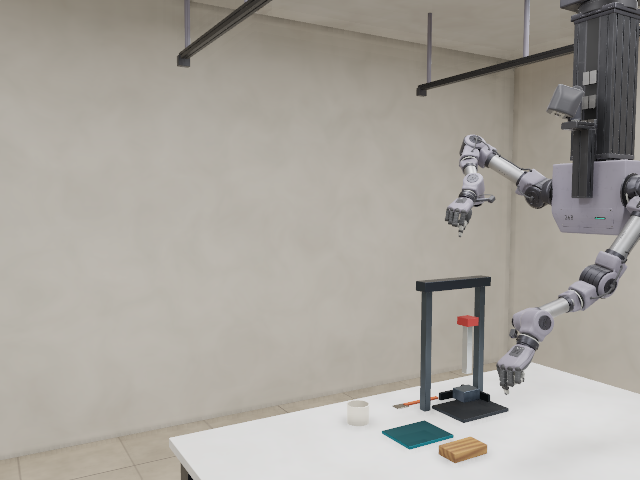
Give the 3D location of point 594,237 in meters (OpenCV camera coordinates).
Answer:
(2.359, -0.021, 4.891)

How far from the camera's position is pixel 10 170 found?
3.436 meters

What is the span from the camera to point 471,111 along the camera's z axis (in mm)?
5312

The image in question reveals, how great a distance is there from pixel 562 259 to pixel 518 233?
1.790 ft

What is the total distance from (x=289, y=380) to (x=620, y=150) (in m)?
3.167

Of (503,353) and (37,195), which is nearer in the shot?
(37,195)

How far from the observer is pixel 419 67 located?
195.70 inches

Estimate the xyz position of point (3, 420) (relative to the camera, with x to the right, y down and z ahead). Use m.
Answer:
(-1.944, 1.109, 3.497)

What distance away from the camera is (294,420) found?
6.358 feet

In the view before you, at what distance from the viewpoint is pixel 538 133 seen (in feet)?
17.553

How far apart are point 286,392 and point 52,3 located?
10.347ft

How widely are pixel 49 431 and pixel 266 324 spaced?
1.612m

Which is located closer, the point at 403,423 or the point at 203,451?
the point at 203,451

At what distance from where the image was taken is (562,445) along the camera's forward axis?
1.744 m

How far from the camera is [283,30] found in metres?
4.293

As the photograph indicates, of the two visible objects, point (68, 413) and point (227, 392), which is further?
point (227, 392)

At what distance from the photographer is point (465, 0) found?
152.19 inches

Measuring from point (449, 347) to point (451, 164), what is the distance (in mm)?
1708

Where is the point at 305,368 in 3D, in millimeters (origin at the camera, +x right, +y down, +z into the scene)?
(-116, 1031, 4566)

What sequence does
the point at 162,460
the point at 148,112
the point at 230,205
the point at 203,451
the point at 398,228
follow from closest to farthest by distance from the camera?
the point at 203,451 → the point at 162,460 → the point at 148,112 → the point at 230,205 → the point at 398,228

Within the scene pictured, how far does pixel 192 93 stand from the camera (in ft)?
13.027

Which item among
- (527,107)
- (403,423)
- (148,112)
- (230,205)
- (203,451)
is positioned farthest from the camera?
(527,107)

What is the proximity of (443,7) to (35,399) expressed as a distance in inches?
148.46
